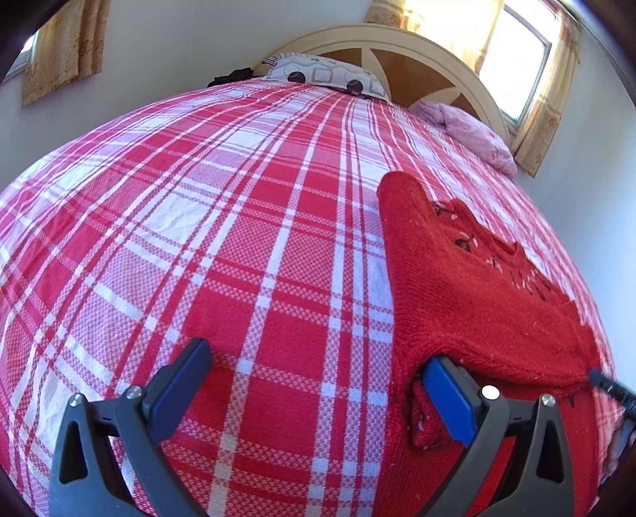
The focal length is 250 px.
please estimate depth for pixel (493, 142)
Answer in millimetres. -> around 872 mm
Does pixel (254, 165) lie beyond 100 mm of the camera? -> yes
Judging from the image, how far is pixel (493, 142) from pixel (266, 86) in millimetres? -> around 1137 mm
